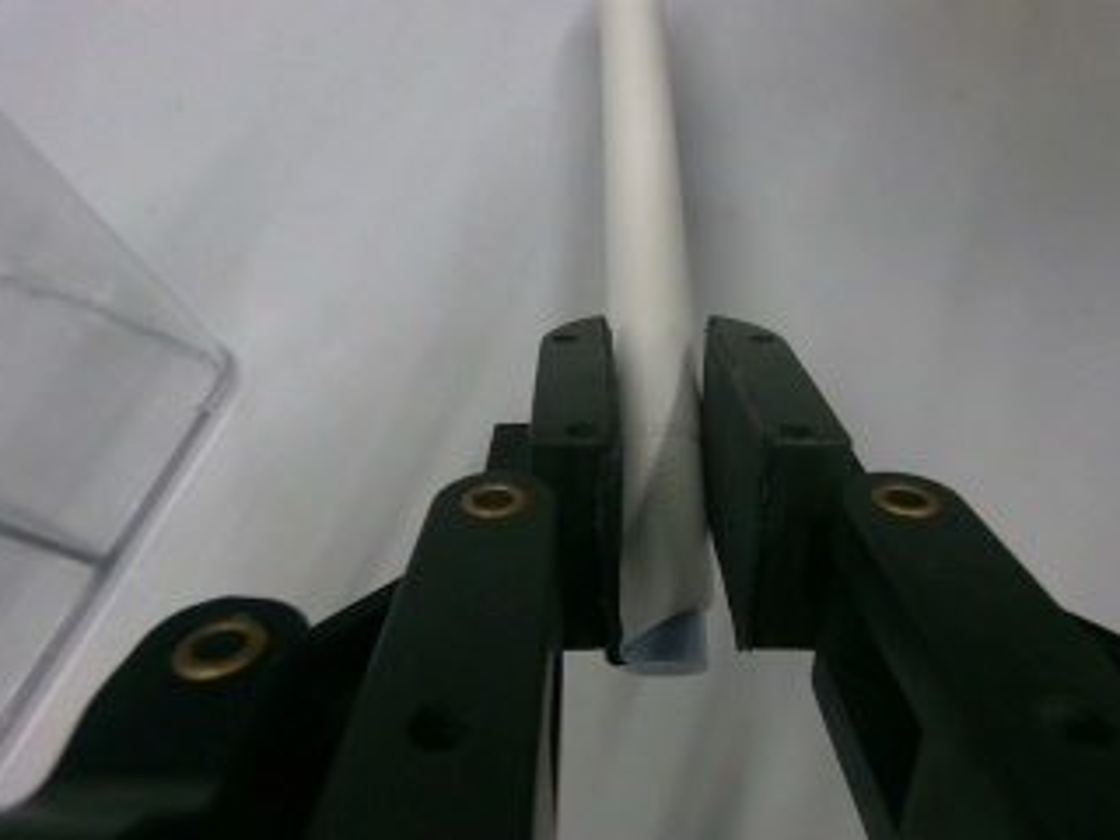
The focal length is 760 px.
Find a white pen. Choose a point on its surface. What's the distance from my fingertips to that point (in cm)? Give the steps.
Where the fingertips would meet: pixel (639, 387), depth: about 10.8 cm
White pen: pixel (645, 264), depth: about 10.3 cm
Ahead = object depth - fingertip depth = 10.3 - 10.8 = -0.5 cm
Right of the fingertips: about 0.1 cm
Down from the fingertips: about -1.7 cm
Straight-line distance = sqrt(ahead^2 + right^2 + down^2) = sqrt((-0.5)^2 + 0.1^2 + (-1.7)^2) = 1.8 cm
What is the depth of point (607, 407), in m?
0.085
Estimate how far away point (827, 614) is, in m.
0.081
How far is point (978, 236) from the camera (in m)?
0.152
